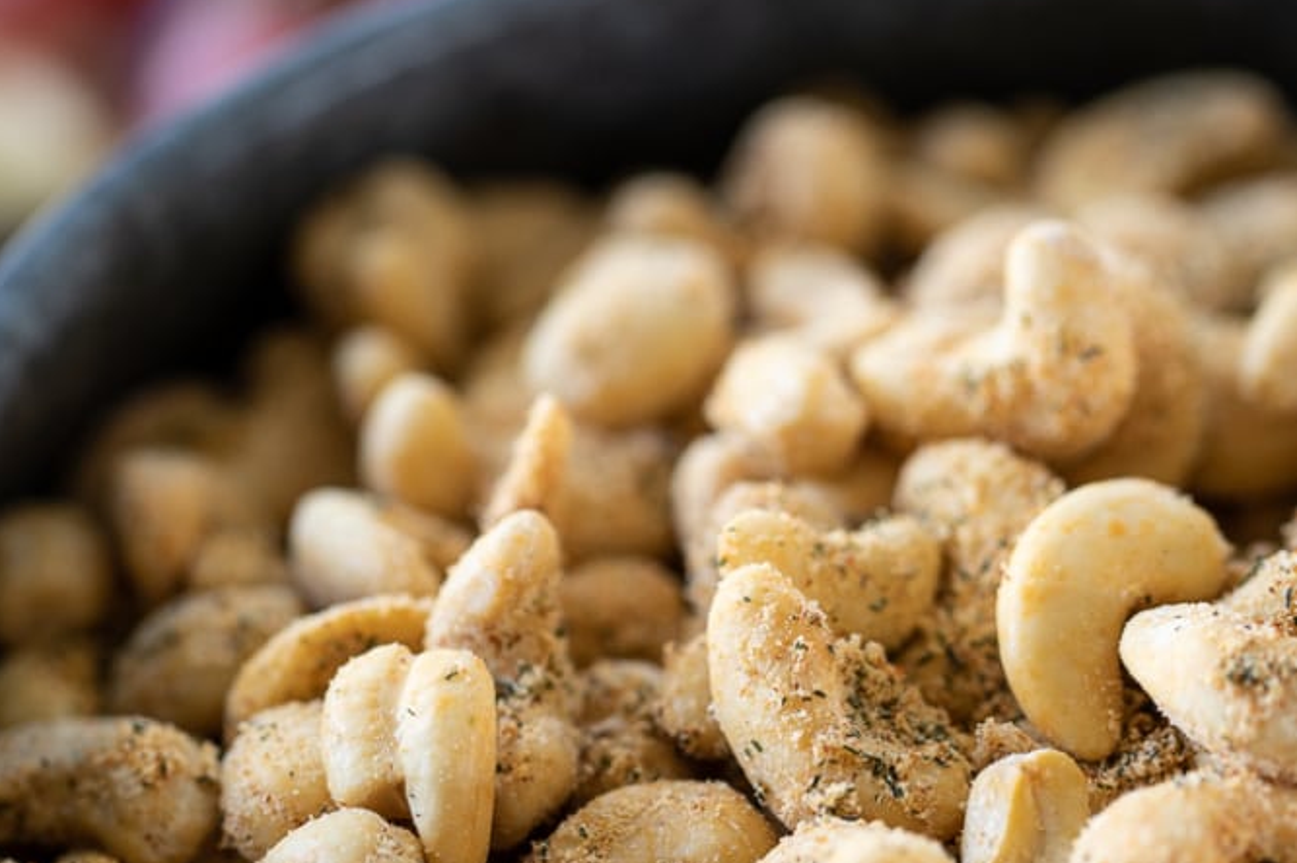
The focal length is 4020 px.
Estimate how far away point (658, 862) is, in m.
0.29
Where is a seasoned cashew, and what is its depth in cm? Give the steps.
Pixel: (518, 663)
Edges: (500, 521), (537, 825)
Span in pixels = sqrt((537 - 500)^2 + (825 - 521)^2) = 306 px
Actual span: about 2.3 cm
Distance = focal length * actual span / span in pixels = 4020 * 2.3 / 306 = 30.2 cm
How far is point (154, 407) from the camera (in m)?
0.35
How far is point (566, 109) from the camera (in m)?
0.37
